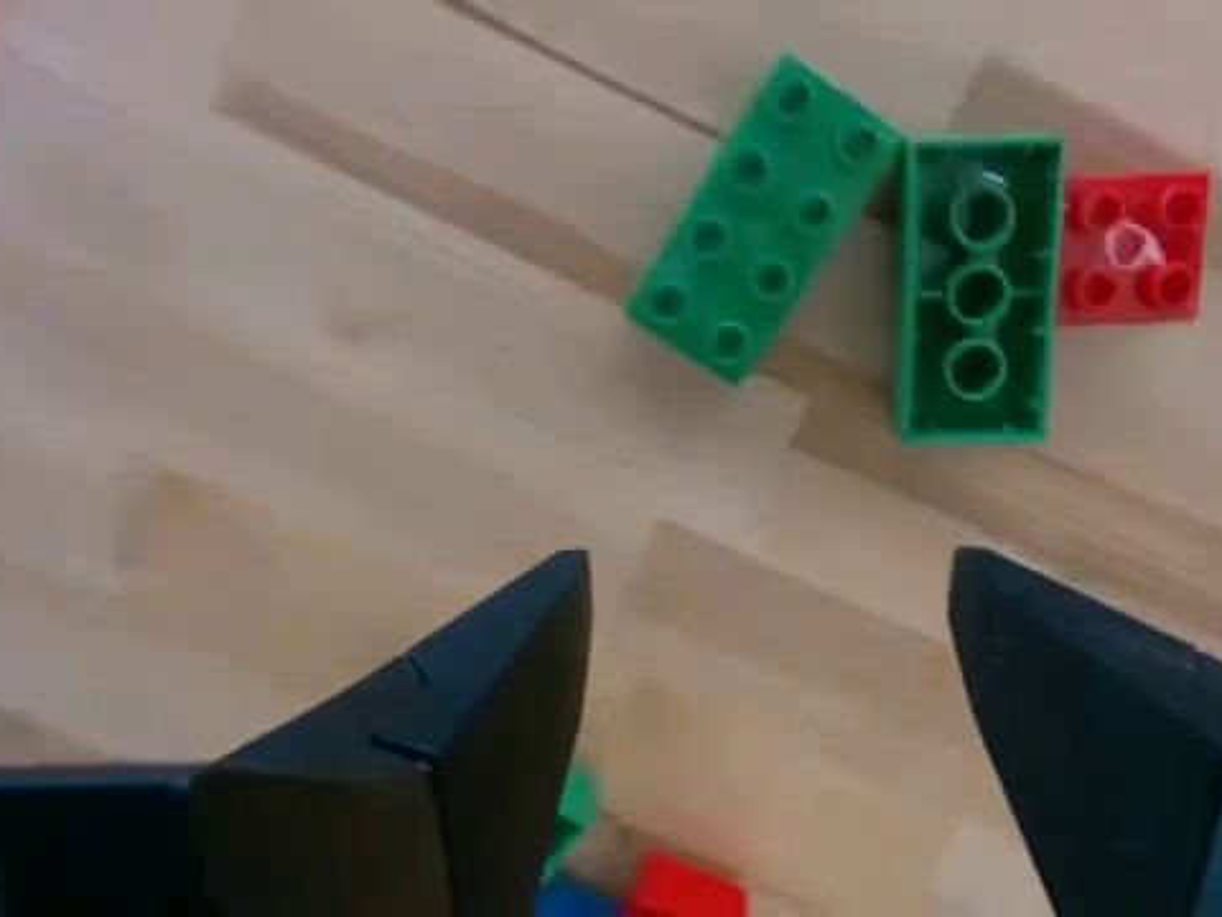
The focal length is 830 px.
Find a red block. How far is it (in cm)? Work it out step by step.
Position in the image: (1136, 243)
Edge pixels: (1133, 323), (1137, 171)
Apparent span = √((1137 - 1133)² + (323 - 171)²) = 152 px
Physical span ≈ 3.1 cm
Distance from the camera = focal length × physical span / apparent span = 830 × 3.1 / 152 = 16.9 cm
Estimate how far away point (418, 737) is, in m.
0.061
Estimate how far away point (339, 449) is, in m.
0.210
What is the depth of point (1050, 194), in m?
0.168
